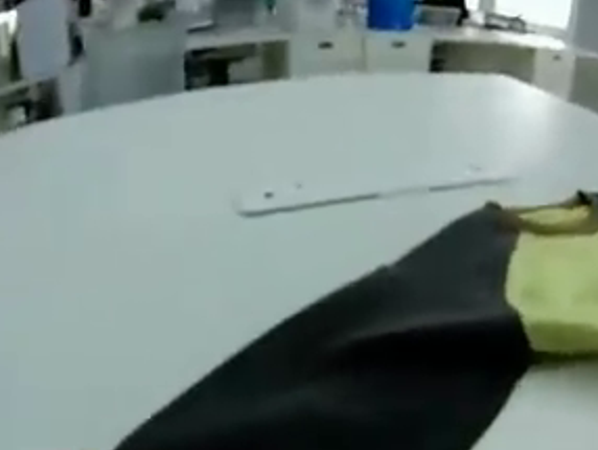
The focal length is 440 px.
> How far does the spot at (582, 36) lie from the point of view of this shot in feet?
11.5 feet
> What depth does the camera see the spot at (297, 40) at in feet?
6.9 feet
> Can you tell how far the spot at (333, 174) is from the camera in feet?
1.5 feet
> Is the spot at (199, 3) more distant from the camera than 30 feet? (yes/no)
no
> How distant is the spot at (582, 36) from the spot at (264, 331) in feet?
15.5 feet
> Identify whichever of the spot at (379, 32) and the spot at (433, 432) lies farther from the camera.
the spot at (379, 32)
